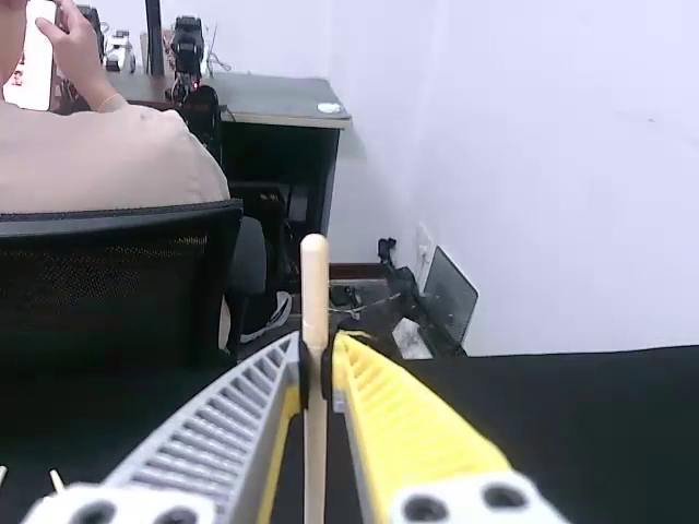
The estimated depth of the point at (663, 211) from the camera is 0.88 m.
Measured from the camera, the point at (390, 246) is 2.14 m away.
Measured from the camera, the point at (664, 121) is 0.88 m away.
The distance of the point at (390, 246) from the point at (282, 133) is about 0.68 m.
